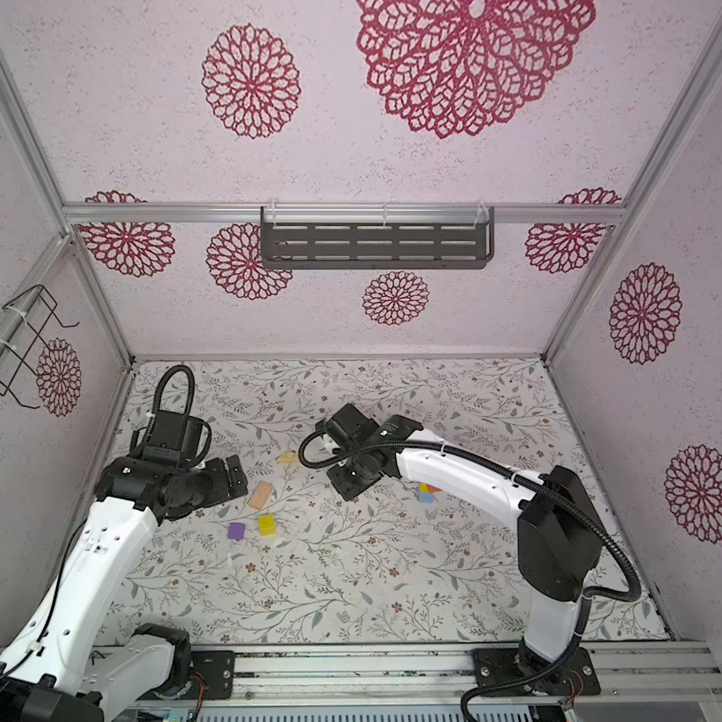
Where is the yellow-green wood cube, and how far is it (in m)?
(268, 526), 0.924 m
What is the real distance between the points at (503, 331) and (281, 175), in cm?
72.0
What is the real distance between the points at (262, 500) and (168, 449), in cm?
41.6
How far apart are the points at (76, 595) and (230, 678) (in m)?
0.428
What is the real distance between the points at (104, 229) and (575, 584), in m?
1.071
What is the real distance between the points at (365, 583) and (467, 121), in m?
0.890
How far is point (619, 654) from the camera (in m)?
0.786
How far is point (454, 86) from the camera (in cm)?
78.7
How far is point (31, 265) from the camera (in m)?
0.880
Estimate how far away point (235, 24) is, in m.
0.723
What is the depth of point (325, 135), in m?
0.849
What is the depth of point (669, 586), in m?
0.874
